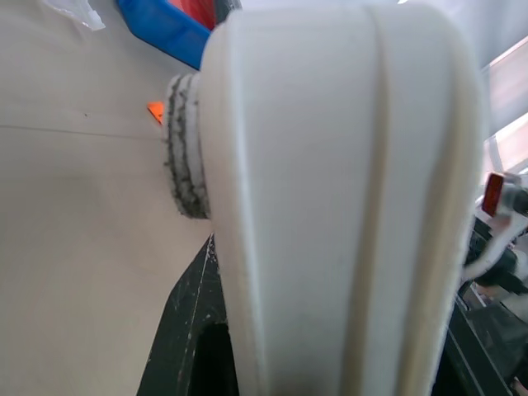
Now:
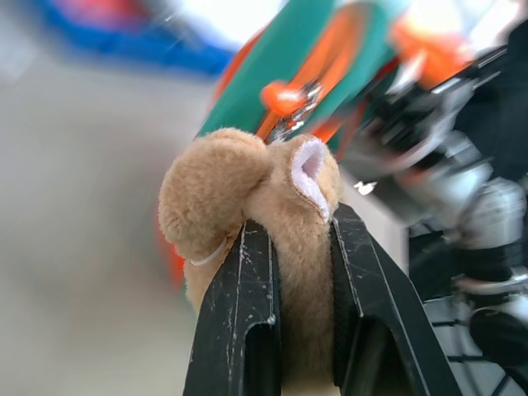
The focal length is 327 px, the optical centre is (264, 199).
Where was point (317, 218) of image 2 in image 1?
moved
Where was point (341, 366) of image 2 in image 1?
on the gripper
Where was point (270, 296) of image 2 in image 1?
on the gripper
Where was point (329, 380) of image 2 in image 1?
on the gripper
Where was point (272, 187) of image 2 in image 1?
moved
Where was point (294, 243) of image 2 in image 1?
moved
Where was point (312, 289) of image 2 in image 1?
moved
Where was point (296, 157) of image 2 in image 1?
moved
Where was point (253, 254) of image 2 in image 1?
on the gripper
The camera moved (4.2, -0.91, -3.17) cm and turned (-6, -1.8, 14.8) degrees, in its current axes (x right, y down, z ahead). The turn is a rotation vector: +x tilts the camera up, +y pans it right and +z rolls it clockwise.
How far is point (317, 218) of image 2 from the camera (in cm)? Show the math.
Match in image 1: it moved, so can't triangulate
Depth ≈ 7.3 cm
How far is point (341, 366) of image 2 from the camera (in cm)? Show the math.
Match in image 1: it moves with the camera, so can't triangulate
Depth ≈ 6.1 cm
